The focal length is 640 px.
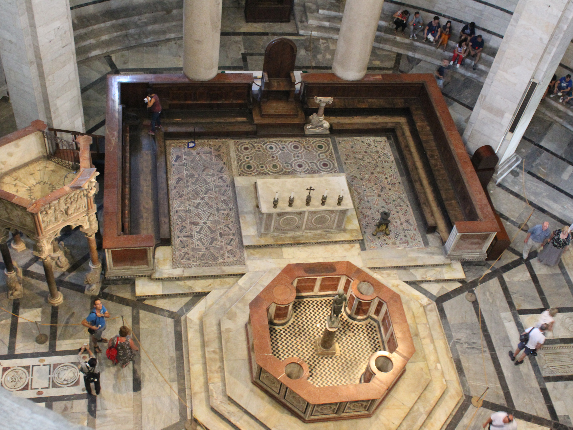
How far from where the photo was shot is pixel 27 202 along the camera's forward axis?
821cm

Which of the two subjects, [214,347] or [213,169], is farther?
[213,169]

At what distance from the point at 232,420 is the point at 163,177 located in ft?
14.9

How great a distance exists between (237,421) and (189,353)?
1293 mm

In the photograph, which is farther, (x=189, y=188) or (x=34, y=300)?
(x=189, y=188)

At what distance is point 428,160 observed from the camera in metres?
12.4

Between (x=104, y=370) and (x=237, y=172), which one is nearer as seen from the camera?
(x=104, y=370)

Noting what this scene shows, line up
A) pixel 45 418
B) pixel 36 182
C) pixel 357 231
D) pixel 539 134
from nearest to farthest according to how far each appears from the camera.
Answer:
pixel 45 418
pixel 36 182
pixel 357 231
pixel 539 134

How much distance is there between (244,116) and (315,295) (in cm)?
439

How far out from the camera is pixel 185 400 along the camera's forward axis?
9111 millimetres

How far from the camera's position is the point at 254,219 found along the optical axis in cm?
1117

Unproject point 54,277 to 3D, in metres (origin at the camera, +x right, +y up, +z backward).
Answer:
(-3.48, -0.94, -9.61)

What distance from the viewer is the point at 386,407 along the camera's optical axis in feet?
29.6

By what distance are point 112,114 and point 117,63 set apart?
2.94 meters

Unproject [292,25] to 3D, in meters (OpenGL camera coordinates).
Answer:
(0.15, 4.56, -15.56)

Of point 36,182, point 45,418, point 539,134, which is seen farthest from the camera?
point 539,134

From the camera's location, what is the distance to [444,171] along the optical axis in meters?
12.3

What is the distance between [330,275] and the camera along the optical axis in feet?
32.2

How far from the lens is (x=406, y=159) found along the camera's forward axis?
12500 mm

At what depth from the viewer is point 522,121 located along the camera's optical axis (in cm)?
1214

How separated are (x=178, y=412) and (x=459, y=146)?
6.97 m

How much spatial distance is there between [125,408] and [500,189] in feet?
26.6

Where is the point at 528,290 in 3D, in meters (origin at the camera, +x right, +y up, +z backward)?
(4.11, -1.29, -10.99)
